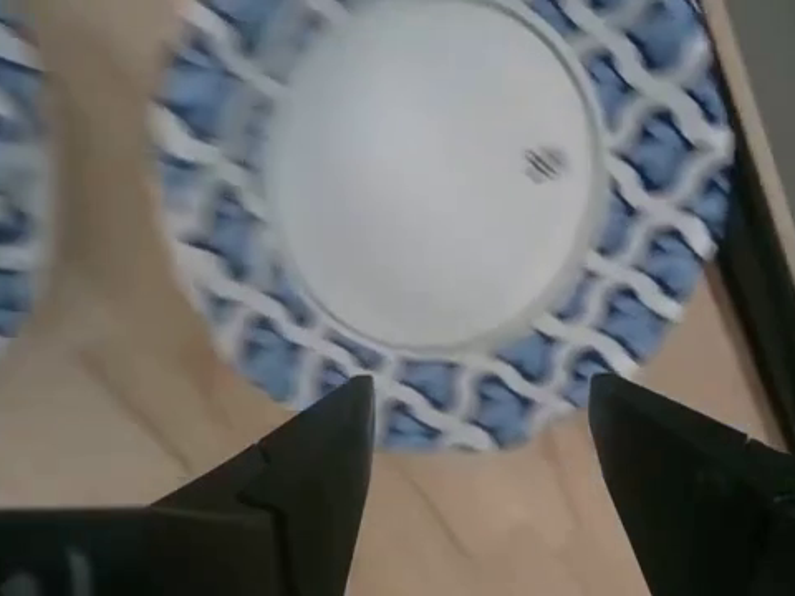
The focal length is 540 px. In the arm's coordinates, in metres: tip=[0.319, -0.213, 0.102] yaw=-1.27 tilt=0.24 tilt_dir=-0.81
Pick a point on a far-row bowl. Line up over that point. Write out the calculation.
Far-row bowl: at (429, 166)
Going straight down, the gripper lands at: (398, 282)
Offset right in the image ≈ 0.012 m
Offset up in the image ≈ 0.043 m
Image right, in the arm's axes = (cos(yaw), sin(yaw)) = (cos(-1.27), sin(-1.27)) = (0.296, -0.955)
Image up, in the arm's axes = (-sin(yaw), cos(yaw)) = (0.955, 0.296)
Move = offset right × image right + offset up × image up = 0.012 × (0.296, -0.955) + 0.043 × (0.955, 0.296) = (0.045, 0.001) m
New position = tip + move = (0.319, -0.213) + (0.045, 0.001) = (0.364, -0.212) m
Distance to move = √(0.045² + 0.001²) = 0.045 m
Lined up already (within 0.02 m)? 0.045 ≥ 0.02, so no
